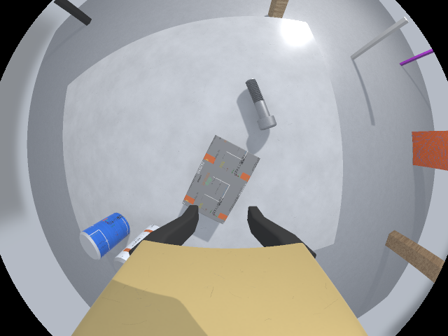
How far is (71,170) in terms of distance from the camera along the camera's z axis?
293 mm

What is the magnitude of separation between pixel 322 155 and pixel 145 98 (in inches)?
14.98

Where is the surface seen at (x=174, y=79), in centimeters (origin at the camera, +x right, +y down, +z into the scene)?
(-9.9, -17.6, 25.2)

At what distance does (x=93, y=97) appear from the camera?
0.26 meters

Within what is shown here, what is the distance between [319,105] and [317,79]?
0.202 ft

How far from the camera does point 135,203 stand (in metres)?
0.29

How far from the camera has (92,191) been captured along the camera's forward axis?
29.3 centimetres

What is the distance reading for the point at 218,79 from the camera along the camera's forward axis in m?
0.25

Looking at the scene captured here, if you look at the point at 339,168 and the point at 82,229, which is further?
the point at 82,229

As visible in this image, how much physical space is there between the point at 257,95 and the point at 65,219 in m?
2.64

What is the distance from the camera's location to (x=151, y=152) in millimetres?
271

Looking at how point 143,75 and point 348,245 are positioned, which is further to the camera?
point 348,245

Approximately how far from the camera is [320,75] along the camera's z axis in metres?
0.23

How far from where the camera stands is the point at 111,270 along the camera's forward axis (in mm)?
1181

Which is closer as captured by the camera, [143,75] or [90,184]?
[143,75]

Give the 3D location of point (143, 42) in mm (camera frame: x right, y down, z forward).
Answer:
(-201, -315, 241)

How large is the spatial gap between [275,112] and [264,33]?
0.20 meters
